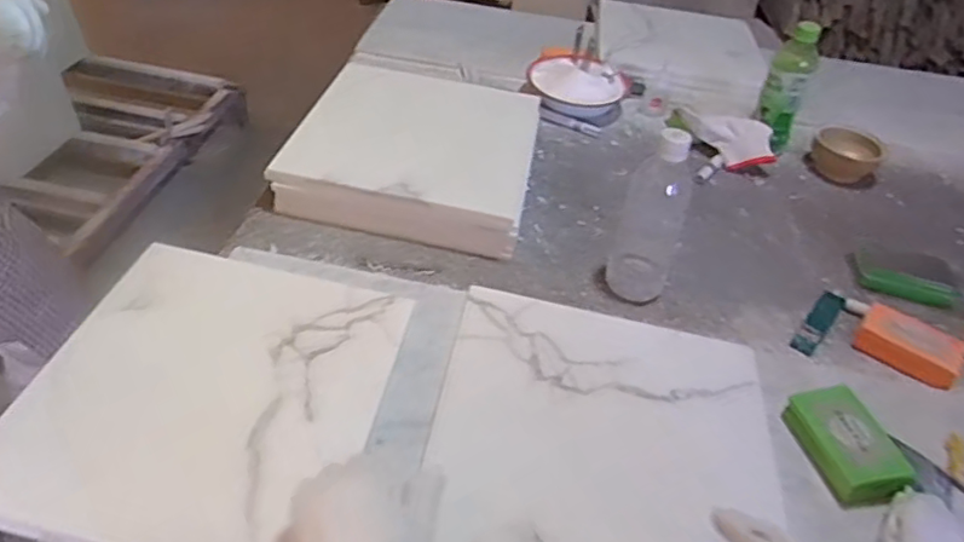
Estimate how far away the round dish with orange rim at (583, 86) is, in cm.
114.6
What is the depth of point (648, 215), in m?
0.720
